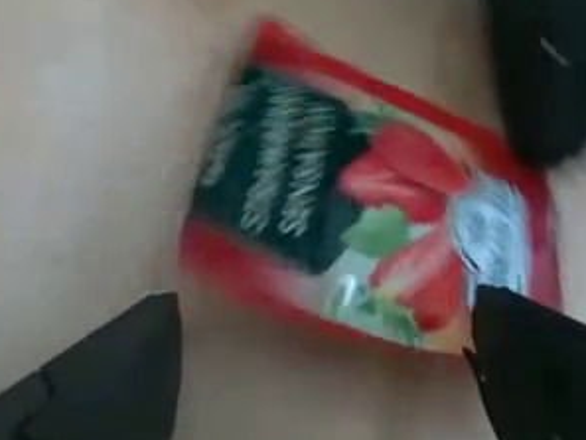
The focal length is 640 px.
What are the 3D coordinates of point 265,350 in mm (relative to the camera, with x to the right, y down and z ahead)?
(-5, 22, 110)

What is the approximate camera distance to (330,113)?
4.67 inches

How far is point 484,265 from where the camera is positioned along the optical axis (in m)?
0.117

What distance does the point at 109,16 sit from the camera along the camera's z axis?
0.119 metres

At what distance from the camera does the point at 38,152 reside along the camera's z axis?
0.351 feet

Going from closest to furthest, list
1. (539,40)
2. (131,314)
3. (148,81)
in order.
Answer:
(131,314), (148,81), (539,40)

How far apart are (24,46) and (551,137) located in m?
0.108

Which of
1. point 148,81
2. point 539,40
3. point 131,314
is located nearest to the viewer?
point 131,314

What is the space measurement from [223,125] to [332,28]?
37 millimetres

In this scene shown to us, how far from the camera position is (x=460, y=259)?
0.115m

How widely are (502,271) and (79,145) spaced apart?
7.9 centimetres

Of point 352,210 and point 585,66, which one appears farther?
point 585,66

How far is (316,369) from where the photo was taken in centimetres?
11.2

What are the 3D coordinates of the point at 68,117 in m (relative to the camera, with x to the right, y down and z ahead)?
(-0.040, -0.018, 0.111)

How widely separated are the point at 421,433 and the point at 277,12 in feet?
0.283

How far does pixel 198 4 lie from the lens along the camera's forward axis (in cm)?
12.6

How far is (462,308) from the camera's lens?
0.372ft

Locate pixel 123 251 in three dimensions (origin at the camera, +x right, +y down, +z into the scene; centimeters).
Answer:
(-2.9, 0.5, 10.7)

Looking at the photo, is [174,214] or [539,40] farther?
[539,40]

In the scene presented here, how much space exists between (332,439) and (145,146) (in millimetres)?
60

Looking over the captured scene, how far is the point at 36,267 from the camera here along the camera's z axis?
101 mm

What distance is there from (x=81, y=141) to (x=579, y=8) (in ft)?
0.348

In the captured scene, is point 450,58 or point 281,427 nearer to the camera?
point 281,427
